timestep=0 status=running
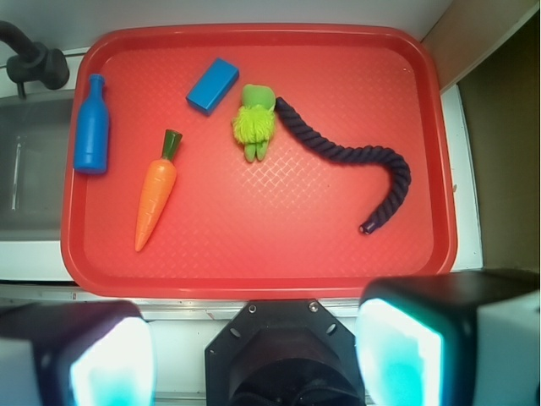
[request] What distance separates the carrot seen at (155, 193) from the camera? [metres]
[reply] 0.289 m from the camera.
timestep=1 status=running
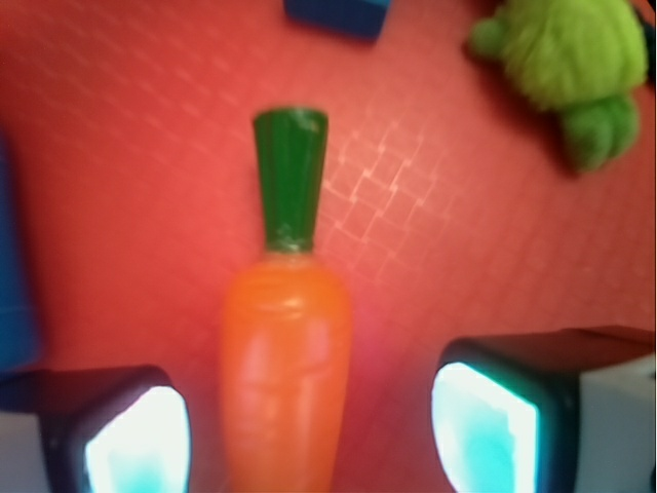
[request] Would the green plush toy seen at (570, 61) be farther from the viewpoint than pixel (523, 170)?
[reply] No
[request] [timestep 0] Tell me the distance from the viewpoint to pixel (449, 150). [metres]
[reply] Pixel (449, 150) sits about 0.324 m away.
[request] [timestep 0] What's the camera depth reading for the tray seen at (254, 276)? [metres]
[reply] Roughly 0.299 m from the viewpoint.
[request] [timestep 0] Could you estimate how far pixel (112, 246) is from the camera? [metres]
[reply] 0.300 m from the camera.
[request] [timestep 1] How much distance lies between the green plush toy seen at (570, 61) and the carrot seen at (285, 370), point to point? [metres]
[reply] Around 0.114 m.
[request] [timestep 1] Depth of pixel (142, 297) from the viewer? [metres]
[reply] Roughly 0.106 m from the viewpoint.
